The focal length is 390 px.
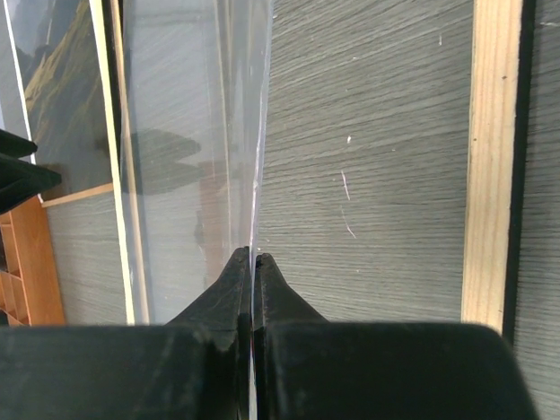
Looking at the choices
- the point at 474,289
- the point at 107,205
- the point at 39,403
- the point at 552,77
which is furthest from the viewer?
the point at 107,205

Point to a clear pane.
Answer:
(196, 128)

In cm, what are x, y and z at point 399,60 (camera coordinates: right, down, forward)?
(5.7, -7.1, 18.7)

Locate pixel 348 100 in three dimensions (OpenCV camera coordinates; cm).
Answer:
(3.6, -5.8, 20.8)

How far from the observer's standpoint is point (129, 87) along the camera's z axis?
0.357 metres

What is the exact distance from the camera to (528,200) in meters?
0.160

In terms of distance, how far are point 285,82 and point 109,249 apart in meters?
0.318

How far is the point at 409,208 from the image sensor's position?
0.194 m

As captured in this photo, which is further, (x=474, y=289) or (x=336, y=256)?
(x=336, y=256)

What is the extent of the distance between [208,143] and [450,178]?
0.177 m

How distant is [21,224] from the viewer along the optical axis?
56.4 centimetres

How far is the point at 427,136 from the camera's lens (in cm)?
18.3

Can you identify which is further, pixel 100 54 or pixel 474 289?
pixel 100 54

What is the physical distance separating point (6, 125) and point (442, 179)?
2.538 ft

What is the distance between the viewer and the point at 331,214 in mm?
226

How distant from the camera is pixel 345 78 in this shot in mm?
208

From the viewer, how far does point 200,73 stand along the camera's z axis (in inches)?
11.30

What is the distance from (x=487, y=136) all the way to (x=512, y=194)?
2.6cm
